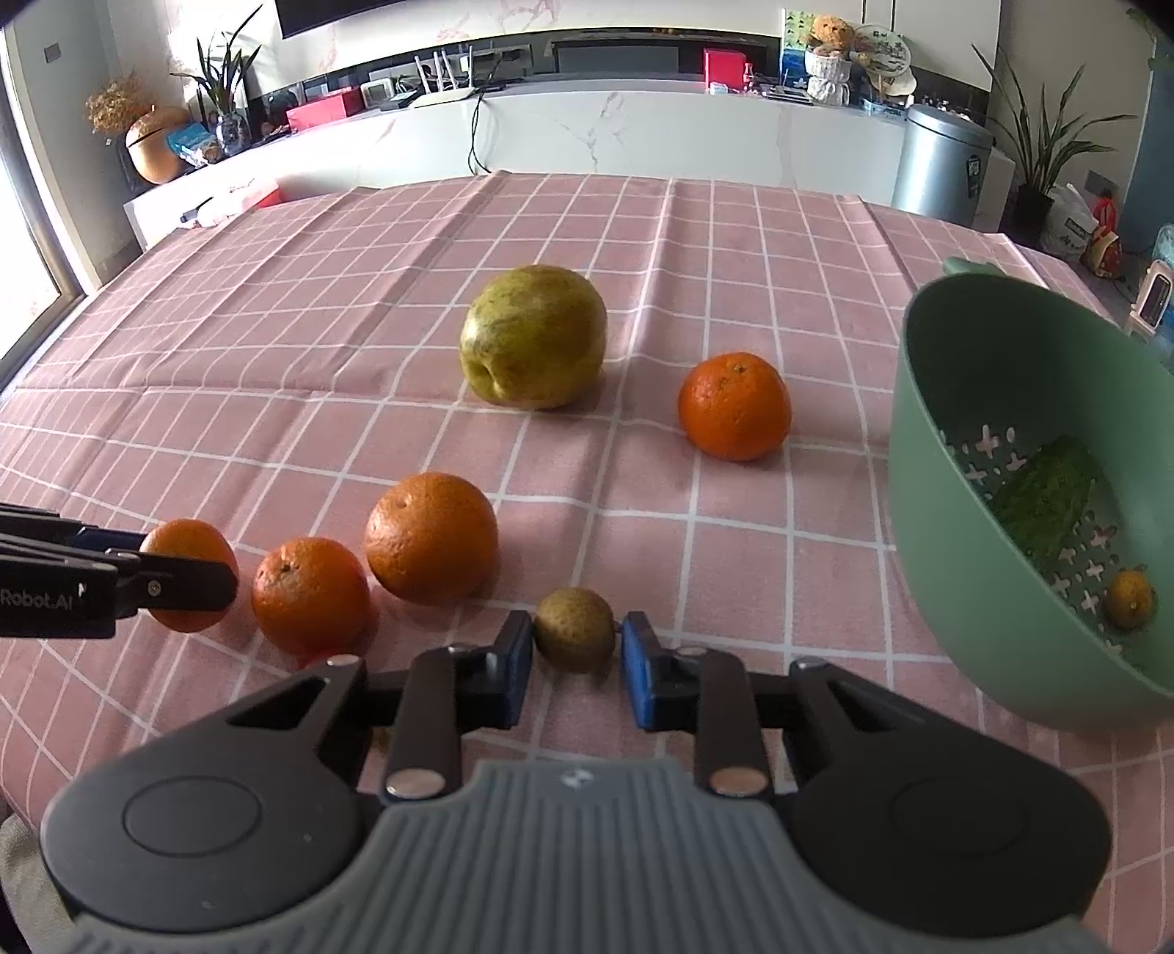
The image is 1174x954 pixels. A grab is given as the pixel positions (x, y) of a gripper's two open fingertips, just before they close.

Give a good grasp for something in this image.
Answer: [[450, 354], [622, 341]]

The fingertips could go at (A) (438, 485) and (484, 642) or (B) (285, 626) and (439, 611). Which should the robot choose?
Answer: A

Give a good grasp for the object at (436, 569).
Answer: [[360, 603], [525, 518]]

